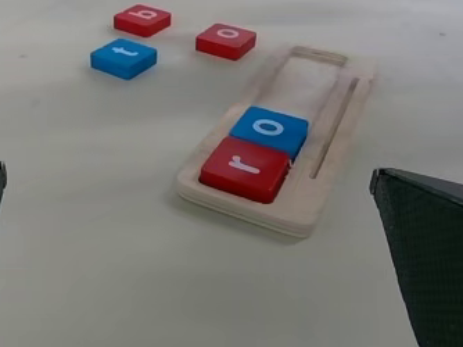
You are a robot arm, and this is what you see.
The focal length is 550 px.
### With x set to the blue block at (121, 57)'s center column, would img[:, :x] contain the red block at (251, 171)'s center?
No.

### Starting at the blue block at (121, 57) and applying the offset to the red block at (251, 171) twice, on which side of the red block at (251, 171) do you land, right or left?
Right.

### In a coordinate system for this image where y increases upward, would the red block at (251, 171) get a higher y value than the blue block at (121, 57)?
No.

